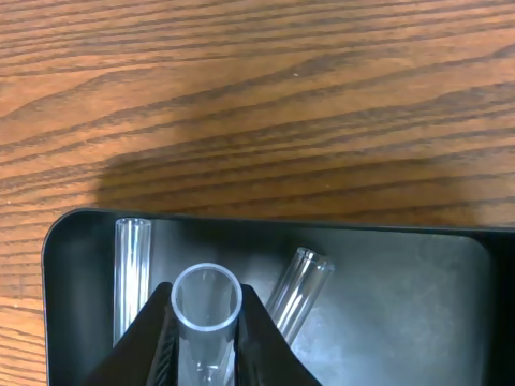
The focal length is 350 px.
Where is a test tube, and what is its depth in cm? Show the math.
Pixel: (300, 283)
Endpoints: (276, 283), (313, 304)
Size in pixels = sqrt((313 - 276)^2 + (304 - 283)^2) = 43 px
True size ≈ 1.8 cm
Distance = focal length * true size / size in pixels = 350 * 1.8 / 43 = 14.7 cm
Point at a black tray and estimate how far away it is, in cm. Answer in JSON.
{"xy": [429, 316], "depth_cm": 14.7}
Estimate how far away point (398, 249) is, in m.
0.15
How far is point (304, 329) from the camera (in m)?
0.16
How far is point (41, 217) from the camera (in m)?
0.19
